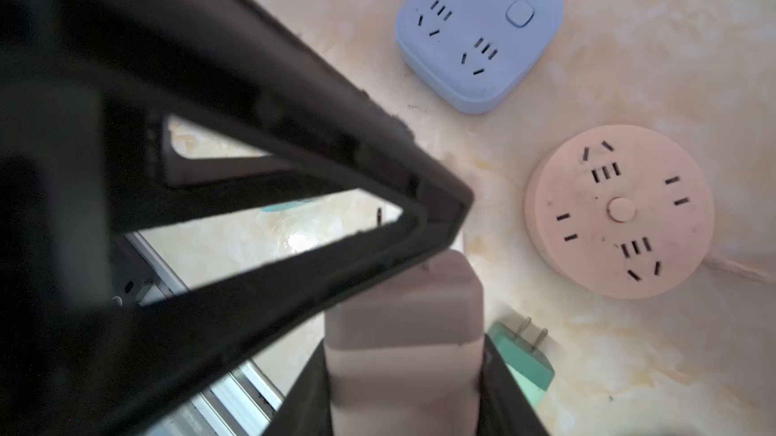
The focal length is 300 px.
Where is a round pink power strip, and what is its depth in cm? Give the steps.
Pixel: (617, 205)
Edge pixels: (578, 283), (665, 136)
Apparent size = sqrt((665 - 578)^2 + (283 - 136)^2) = 171 px
Actual size: about 10.0 cm
Distance from the camera = focal length * actual size / apparent size = 300 * 10.0 / 171 = 17.5 cm
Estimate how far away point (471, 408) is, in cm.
7.4
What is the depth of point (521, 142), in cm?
22.7
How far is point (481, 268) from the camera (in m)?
0.225
